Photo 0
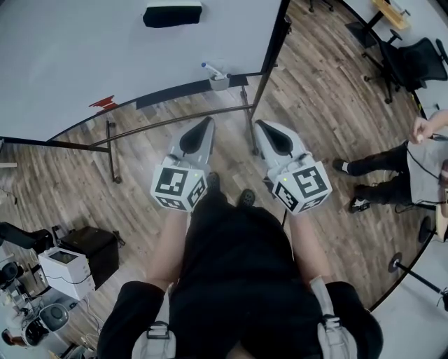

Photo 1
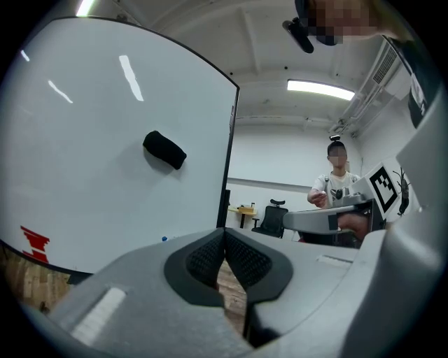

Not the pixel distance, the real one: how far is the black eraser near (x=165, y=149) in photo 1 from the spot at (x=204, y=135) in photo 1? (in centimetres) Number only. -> 16.8
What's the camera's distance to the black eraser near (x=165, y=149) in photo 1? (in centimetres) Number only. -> 24.7
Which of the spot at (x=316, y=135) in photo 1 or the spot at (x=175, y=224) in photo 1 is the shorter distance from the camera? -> spot at (x=175, y=224) in photo 1
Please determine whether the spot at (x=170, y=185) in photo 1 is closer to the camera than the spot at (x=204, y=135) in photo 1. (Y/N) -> Y
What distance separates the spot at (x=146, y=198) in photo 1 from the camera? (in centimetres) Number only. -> 24.5
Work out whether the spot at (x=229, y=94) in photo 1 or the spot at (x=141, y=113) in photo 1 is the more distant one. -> spot at (x=229, y=94) in photo 1
